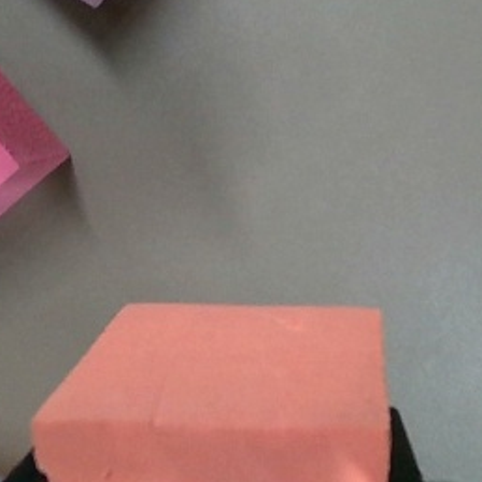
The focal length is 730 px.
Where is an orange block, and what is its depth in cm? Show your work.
Location: (215, 439)
Edge pixels: (42, 467), (387, 467)
Apparent size = 387 − 42 = 345 px
Physical size ≈ 5.9 cm
Distance = focal length × physical size / apparent size = 730 × 5.9 / 345 = 12.5 cm
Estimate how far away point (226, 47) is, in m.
0.31
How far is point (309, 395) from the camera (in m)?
0.13
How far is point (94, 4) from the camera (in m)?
0.30
